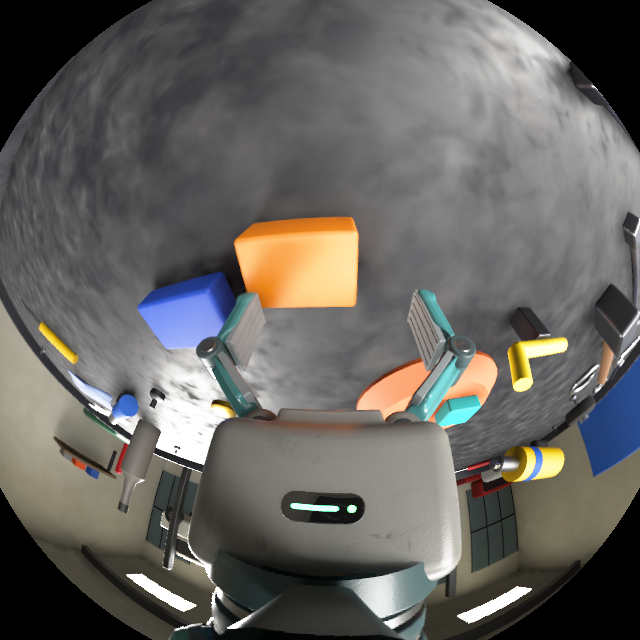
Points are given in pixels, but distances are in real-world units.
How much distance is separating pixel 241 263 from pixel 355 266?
2.61 inches

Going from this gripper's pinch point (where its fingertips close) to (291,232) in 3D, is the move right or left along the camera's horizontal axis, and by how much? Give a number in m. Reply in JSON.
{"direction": "left", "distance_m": 0.025}

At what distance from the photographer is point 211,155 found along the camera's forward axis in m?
0.103

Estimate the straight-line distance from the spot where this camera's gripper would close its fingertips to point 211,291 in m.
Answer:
0.090

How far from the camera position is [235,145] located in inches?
3.95

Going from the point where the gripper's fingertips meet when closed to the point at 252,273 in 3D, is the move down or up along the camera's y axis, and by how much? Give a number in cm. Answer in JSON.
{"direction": "up", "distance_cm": 1.8}

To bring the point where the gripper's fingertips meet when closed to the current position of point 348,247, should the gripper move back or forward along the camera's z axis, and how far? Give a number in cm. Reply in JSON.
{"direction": "back", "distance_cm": 2.5}

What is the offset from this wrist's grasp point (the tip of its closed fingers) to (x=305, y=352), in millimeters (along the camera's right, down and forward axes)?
(-25, 43, 86)

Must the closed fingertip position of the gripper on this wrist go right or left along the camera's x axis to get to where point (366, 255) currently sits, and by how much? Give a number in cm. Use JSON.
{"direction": "right", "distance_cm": 2.4}

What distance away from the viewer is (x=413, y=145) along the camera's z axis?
0.095 metres

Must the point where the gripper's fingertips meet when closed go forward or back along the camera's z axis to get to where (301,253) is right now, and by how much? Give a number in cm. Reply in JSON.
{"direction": "back", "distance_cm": 2.1}

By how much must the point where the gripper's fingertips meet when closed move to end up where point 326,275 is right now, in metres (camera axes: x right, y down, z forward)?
(-0.006, -0.016, -0.013)

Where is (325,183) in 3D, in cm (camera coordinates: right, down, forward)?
(0.3, -8.6, 11.8)

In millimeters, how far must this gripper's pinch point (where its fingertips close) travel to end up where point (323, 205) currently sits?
66

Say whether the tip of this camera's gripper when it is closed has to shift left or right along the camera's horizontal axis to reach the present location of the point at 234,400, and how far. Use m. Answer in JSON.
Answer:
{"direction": "left", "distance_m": 0.045}

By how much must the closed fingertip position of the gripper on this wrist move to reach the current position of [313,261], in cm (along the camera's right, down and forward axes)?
(-1.3, -2.3, -1.9)

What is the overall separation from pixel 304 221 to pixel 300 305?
0.053 meters

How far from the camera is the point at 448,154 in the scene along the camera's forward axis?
0.309 feet

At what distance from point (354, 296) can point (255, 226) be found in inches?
3.06

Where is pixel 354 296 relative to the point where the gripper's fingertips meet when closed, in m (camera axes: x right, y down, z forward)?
(0.011, -0.005, -0.005)
